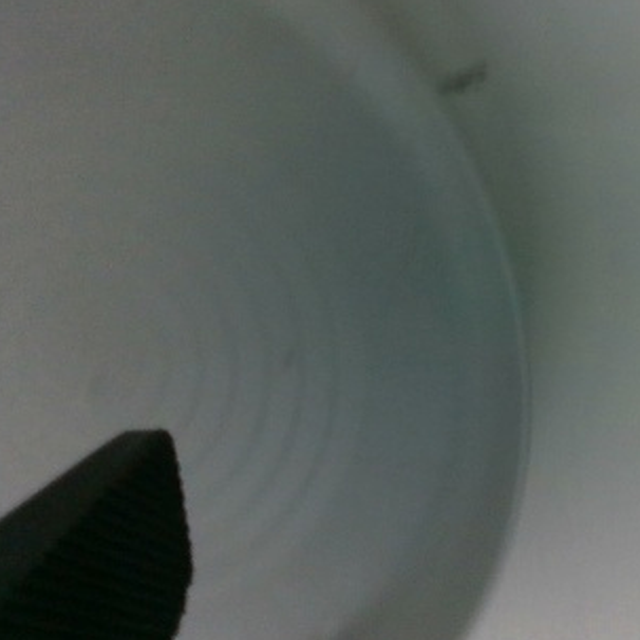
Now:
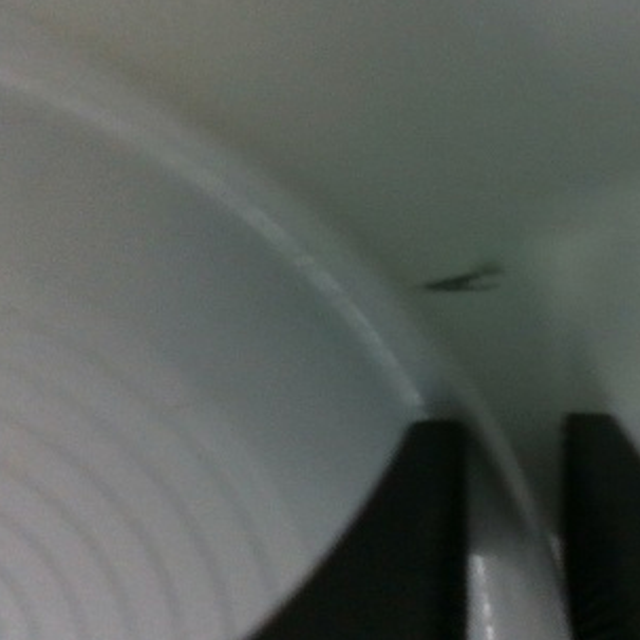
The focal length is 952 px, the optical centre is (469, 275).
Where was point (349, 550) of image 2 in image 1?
on the gripper
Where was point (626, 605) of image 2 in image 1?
on the gripper
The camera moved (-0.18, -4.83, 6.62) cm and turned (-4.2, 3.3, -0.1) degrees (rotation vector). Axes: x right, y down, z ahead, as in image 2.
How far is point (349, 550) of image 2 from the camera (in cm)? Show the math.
In image 1: it moves with the camera, so can't triangulate
Depth by eye ~ 8.8 cm
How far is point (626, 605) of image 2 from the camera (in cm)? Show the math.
In image 1: it moves with the camera, so can't triangulate
Depth by eye ~ 7.9 cm
